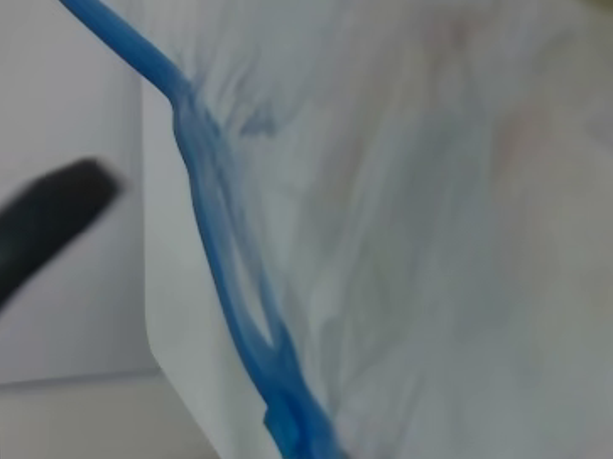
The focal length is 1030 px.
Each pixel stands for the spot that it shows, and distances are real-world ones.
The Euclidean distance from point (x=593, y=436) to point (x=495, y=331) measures 0.05 m.
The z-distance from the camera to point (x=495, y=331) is 0.35 m.
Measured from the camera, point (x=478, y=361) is 0.36 m away.
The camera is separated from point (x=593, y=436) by 0.31 m.
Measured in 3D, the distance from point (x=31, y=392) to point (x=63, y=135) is 0.64 m.
